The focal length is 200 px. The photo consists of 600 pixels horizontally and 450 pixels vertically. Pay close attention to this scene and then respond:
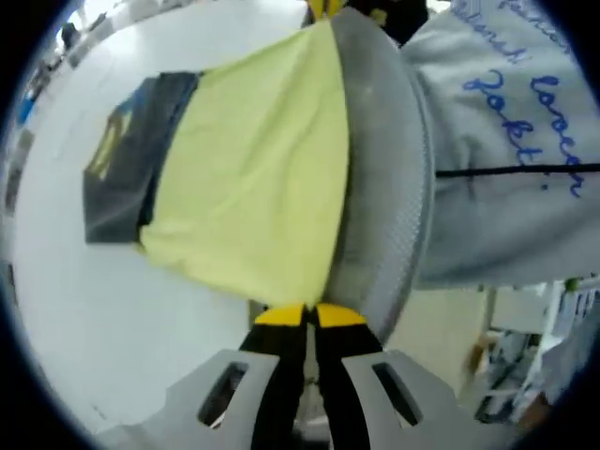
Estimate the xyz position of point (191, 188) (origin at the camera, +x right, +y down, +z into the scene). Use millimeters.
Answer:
(-127, -34, 192)

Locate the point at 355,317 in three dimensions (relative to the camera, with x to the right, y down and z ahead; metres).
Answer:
(0.024, 0.049, 0.090)

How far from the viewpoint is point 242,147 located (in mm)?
183

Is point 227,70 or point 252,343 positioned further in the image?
point 227,70

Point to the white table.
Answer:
[94,309]

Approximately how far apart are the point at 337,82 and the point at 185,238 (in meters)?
0.220

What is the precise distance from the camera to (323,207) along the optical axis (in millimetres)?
141

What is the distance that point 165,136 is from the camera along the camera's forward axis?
212 millimetres

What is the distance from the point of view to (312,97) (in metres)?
0.168

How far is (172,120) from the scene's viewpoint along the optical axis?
21.6cm

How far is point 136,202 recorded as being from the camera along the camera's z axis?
18.4 centimetres

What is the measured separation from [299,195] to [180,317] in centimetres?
21.2

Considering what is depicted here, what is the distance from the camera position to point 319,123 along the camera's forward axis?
0.525 feet

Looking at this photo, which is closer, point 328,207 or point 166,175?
point 328,207

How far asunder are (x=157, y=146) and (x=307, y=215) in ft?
0.789

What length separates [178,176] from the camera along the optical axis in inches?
7.86

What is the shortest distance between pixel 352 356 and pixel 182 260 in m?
0.177
